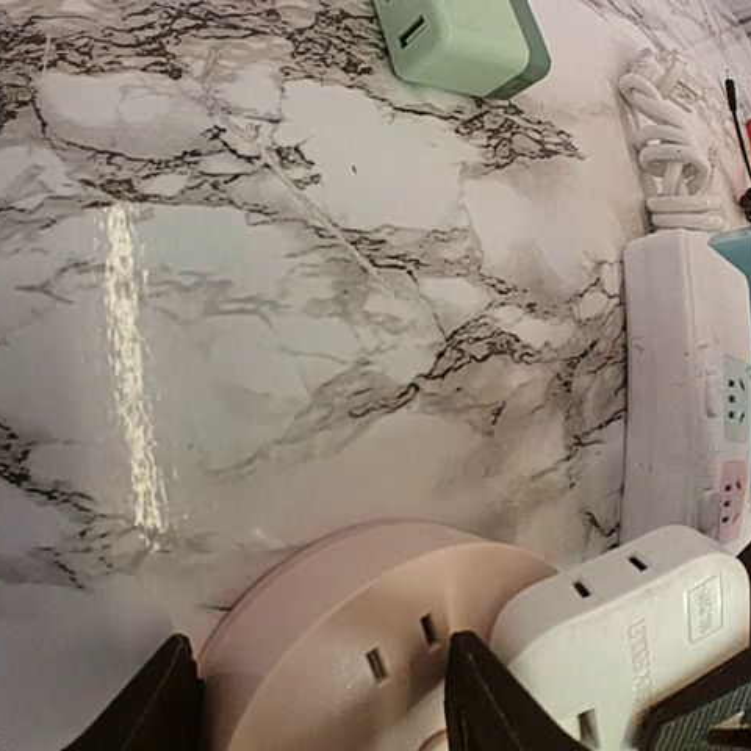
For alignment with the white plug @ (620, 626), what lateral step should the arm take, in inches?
2.1 inches to the right
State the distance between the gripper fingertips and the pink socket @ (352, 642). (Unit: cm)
1.2 centimetres
